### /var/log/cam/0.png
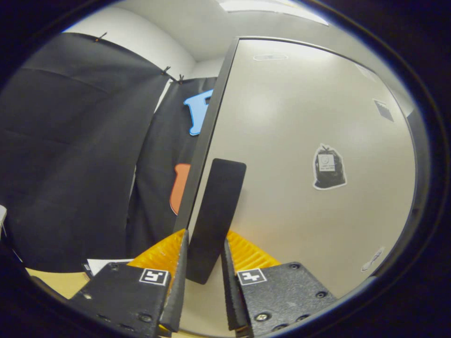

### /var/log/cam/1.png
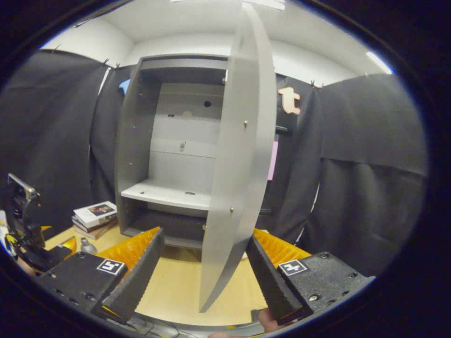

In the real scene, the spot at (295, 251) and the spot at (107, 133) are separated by 121.5 centimetres, point to point.
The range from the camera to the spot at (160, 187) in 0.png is 74.9 centimetres.
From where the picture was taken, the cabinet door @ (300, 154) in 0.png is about 14.2 centimetres away.
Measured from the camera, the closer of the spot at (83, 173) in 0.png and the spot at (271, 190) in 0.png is the spot at (271, 190) in 0.png.
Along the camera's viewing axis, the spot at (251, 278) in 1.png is 46.1 centimetres out.
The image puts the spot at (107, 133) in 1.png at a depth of 81.2 centimetres.
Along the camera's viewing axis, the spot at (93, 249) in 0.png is 42.7 centimetres out.
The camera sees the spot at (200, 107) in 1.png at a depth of 78.2 centimetres.
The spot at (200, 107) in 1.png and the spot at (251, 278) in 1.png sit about 99.1 centimetres from each other.
